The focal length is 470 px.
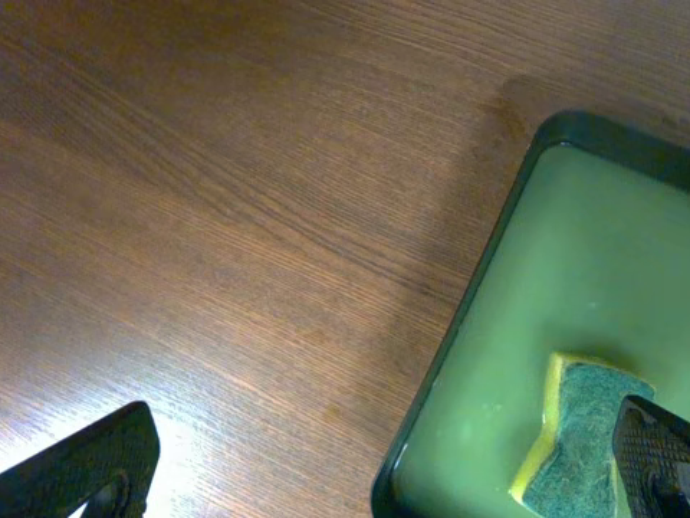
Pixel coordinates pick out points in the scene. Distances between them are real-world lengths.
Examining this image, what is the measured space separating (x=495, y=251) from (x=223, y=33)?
0.27 m

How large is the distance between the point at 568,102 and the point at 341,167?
0.536 ft

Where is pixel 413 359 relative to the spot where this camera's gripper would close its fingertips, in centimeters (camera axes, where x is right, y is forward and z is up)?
(3.7, 20.8, -3.2)

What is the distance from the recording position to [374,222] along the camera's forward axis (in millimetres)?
323

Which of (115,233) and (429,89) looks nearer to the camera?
(429,89)

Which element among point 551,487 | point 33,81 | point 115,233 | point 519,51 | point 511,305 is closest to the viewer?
point 551,487

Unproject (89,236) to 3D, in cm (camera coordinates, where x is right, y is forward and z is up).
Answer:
(-19.1, 37.0, 1.7)

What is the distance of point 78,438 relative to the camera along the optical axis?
7.9cm

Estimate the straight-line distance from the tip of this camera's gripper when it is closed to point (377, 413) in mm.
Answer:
219

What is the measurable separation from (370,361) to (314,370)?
39mm

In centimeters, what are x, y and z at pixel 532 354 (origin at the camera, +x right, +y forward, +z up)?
(11.8, 28.3, -6.0)

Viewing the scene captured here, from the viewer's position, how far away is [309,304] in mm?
324

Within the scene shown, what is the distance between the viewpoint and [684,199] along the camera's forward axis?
27.4 cm

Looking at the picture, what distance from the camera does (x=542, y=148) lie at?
0.965 feet

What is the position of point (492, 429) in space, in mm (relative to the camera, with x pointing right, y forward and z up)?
(92, 282, -106)

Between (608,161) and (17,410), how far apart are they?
0.45m

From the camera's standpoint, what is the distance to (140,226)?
1.187ft

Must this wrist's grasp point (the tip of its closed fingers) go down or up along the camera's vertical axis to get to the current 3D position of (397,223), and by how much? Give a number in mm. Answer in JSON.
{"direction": "up", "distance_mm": 58}

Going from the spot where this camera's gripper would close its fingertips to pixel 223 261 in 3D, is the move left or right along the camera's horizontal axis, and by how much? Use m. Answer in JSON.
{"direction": "left", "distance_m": 0.094}

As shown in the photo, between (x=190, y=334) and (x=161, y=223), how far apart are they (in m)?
0.09

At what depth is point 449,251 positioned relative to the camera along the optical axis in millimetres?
309

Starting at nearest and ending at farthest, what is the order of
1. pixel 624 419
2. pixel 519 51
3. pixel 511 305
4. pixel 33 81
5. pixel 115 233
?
pixel 624 419
pixel 511 305
pixel 519 51
pixel 115 233
pixel 33 81

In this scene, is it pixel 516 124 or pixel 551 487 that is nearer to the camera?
pixel 551 487

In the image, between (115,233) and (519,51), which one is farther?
(115,233)

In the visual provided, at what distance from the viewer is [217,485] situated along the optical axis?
0.32 m

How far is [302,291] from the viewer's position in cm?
32.7

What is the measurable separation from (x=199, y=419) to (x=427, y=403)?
0.16 m
